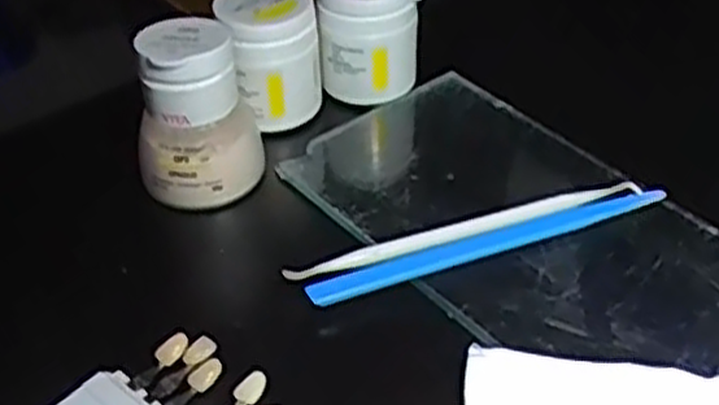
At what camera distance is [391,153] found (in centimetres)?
43.6

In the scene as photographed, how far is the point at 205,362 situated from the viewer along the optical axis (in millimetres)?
301

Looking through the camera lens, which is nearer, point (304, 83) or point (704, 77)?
point (304, 83)

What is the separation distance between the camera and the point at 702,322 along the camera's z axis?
316mm

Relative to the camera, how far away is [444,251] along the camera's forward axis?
13.32 inches

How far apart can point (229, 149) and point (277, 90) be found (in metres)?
0.043

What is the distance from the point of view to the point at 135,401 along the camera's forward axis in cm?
29.6

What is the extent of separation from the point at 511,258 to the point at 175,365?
0.123 m

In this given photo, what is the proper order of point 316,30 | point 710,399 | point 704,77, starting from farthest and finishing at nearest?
1. point 704,77
2. point 316,30
3. point 710,399

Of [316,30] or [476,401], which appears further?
[316,30]

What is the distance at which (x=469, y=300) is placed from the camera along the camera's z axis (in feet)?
1.061

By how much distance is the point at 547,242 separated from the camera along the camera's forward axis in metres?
0.341

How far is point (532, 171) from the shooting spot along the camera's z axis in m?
0.391

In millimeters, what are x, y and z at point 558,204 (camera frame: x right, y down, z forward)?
(74, 1, 353)

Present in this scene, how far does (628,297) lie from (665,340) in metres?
0.020

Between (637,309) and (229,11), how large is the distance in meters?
0.193

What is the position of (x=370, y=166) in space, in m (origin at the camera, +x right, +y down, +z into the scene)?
(0.005, -0.017, 0.443)

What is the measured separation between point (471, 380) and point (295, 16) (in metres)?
0.168

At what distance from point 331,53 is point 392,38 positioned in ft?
0.087

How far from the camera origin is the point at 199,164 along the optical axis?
0.350m

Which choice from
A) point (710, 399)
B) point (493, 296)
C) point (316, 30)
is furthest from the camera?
point (316, 30)

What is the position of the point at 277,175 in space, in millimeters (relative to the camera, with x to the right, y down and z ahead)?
(-34, -11, 382)
